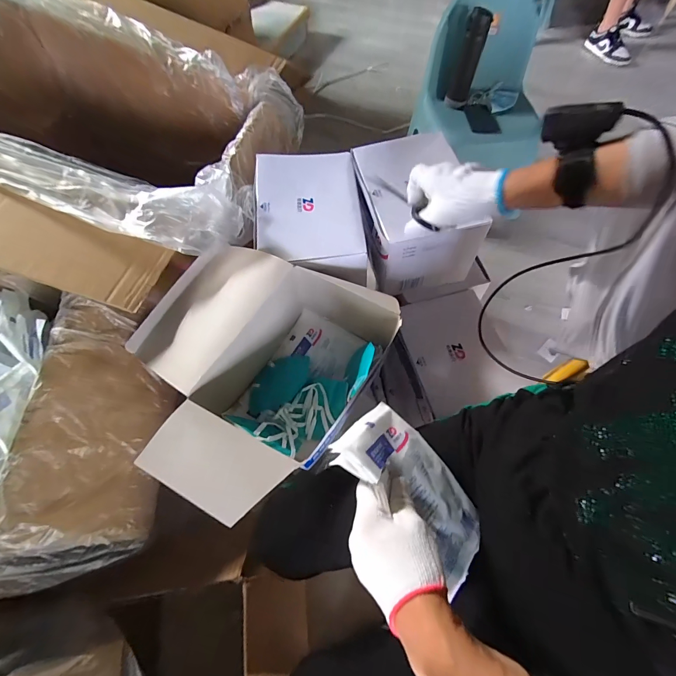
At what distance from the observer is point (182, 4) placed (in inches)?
48.83

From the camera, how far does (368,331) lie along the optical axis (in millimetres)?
640

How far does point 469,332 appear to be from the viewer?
0.728 metres

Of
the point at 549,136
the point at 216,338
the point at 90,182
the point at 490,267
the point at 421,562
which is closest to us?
the point at 421,562

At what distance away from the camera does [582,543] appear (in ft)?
0.940

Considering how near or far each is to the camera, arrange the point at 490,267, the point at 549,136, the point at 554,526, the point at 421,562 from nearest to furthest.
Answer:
the point at 421,562
the point at 554,526
the point at 549,136
the point at 490,267

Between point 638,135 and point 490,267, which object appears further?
point 490,267

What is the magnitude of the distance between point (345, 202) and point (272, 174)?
0.487 feet

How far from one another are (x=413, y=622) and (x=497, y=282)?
4.018 ft

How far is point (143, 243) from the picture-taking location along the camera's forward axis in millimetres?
586

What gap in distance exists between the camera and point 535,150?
1043mm

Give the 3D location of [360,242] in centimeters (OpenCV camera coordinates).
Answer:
(4.0, -16.8, 61.4)

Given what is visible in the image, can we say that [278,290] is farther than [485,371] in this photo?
No

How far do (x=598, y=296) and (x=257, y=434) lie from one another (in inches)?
22.59

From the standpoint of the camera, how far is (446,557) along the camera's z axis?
1.159 feet

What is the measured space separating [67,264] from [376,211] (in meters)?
0.513

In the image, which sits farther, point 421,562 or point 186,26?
point 186,26

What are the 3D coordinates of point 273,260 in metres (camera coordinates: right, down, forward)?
(-0.109, -0.130, 0.586)

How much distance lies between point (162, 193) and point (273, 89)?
494mm

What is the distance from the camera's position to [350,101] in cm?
174.9

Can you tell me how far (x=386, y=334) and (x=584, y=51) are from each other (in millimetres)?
2422

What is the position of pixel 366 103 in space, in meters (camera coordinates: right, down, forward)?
(0.149, -1.206, 1.792)

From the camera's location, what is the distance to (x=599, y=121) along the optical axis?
1.215 ft
